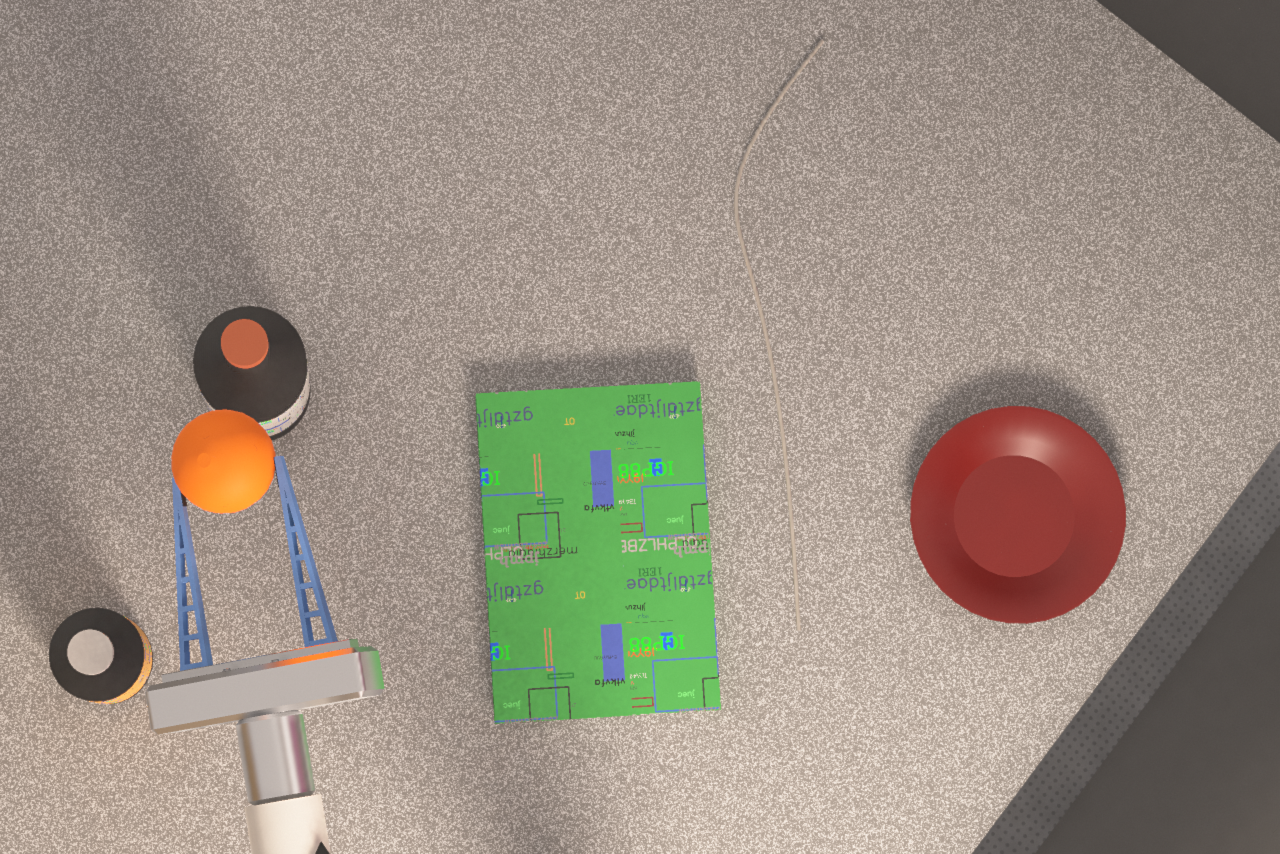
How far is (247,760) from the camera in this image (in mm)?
2299

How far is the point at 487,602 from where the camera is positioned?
2607 millimetres

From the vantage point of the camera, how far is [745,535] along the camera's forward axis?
262.7 centimetres

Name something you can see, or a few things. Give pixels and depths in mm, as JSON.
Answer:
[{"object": "bottle", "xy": [100, 656], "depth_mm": 2409}]

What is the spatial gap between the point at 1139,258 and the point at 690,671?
0.454 m

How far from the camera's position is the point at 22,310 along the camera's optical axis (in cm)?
260.2

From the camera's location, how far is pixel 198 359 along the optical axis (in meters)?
2.413

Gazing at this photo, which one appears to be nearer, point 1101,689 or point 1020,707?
point 1020,707

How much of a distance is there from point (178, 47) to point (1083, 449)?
722 millimetres

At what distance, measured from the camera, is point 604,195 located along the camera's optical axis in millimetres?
2642

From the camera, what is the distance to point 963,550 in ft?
8.641

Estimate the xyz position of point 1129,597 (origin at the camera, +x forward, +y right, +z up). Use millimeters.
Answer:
(2644, 359, -125)

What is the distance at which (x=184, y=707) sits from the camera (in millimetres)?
2311

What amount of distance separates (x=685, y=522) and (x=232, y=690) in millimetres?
434

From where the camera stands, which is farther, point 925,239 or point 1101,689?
point 1101,689

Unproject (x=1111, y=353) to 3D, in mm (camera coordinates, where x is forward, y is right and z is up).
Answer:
(2660, 348, 54)

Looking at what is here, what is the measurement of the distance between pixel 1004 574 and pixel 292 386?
1.842ft

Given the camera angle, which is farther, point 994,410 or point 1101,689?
point 1101,689
